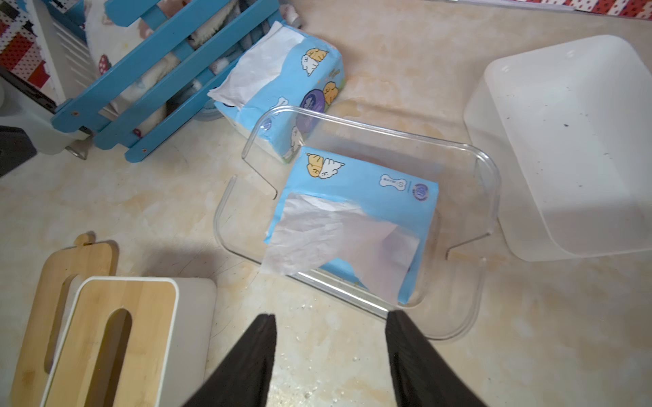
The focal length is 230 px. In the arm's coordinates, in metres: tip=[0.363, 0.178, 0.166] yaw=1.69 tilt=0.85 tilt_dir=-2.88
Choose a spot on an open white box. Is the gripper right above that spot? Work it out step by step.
Open white box: pixel (565, 141)
Going straight down, the gripper lands at: (352, 310)
Offset right in the image ≈ 0.235 m
Offset up in the image ≈ 0.162 m
Image right, in the arm's axes = (cos(yaw), sin(yaw)) = (cos(1.69), sin(1.69)) = (-0.119, 0.993)
Image up, in the arm's axes = (-sin(yaw), cos(yaw)) = (-0.993, -0.119)
Move = offset right * image right + offset up * image up = 0.235 * (-0.119, 0.993) + 0.162 * (-0.993, -0.119) = (-0.189, 0.214) m
New position = tip + move = (0.363, 0.178) + (-0.189, 0.214) = (0.174, 0.392) m
Distance to move = sqrt((-0.189)^2 + 0.214^2) = 0.286 m
Lined up (within 0.02 m)? 0.286 >= 0.02, so no
